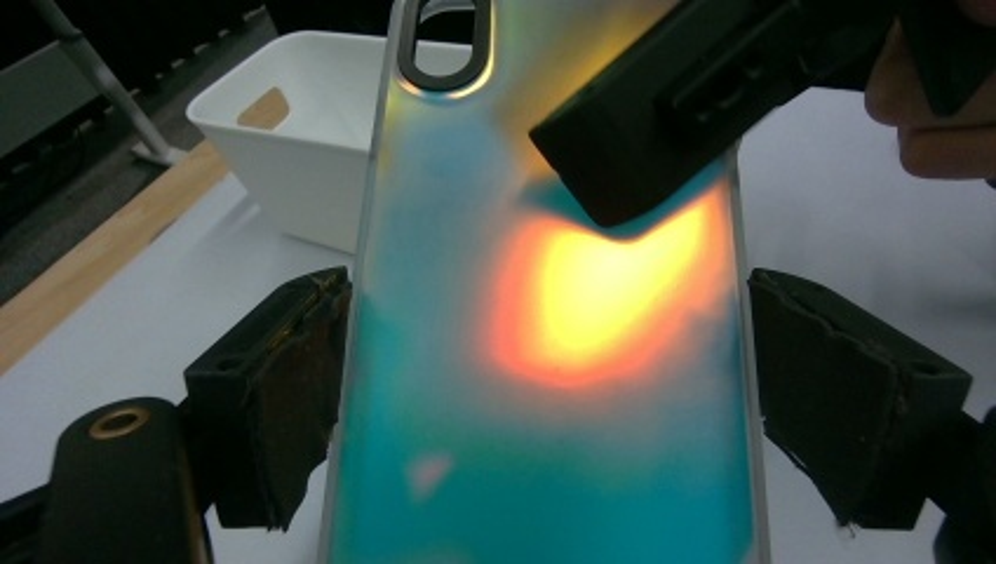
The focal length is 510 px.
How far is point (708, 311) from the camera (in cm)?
8.2
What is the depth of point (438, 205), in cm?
9.1
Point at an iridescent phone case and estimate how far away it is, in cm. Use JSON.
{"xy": [550, 435], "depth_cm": 7.7}
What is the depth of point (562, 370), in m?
0.08
